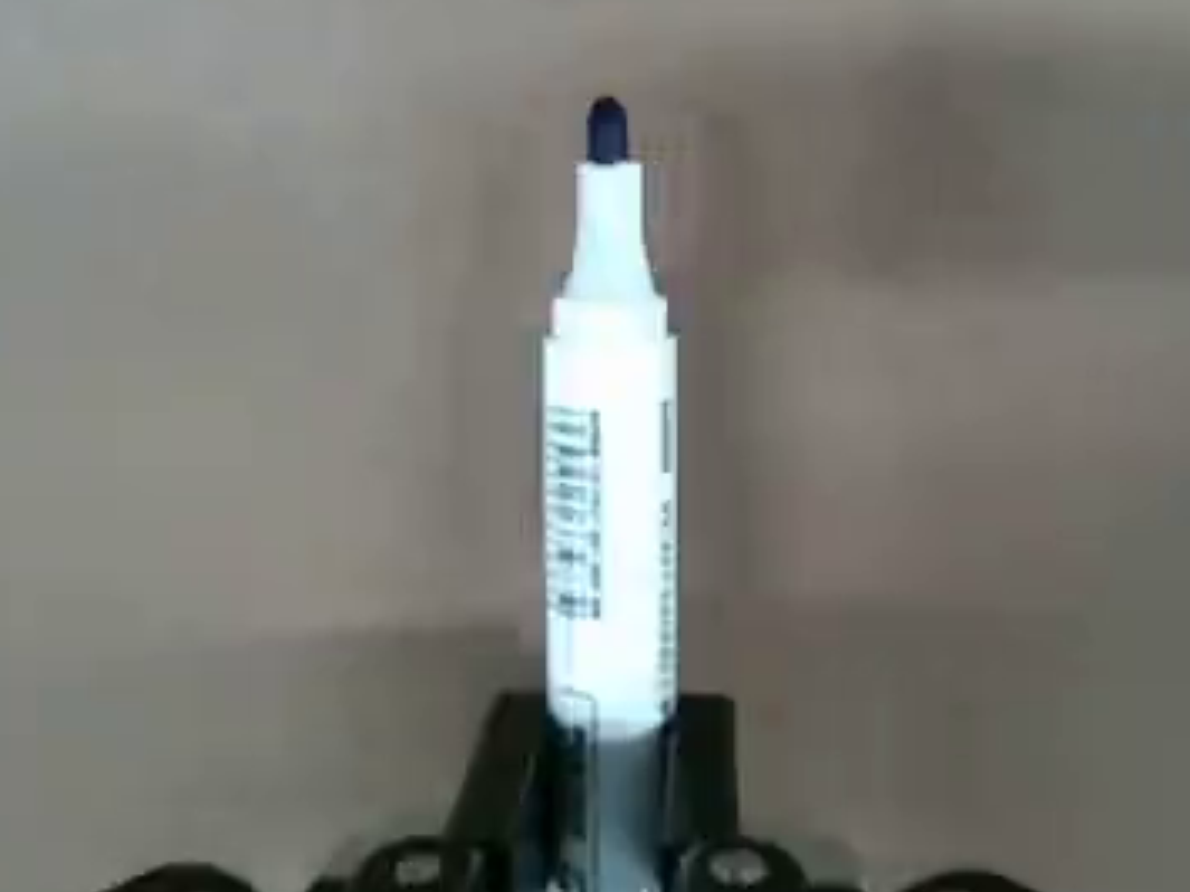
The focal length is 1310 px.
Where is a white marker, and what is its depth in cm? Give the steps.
Position in the image: (608, 343)
Edge pixels: (548, 613), (675, 613)
Span in pixels = 675 - 548 = 127 px
Real span ≈ 1.4 cm
Depth = focal length × real span / span in pixels = 1310 × 1.4 / 127 = 14.4 cm
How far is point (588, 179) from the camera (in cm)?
14.1
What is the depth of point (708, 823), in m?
0.12
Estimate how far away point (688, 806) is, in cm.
12.2
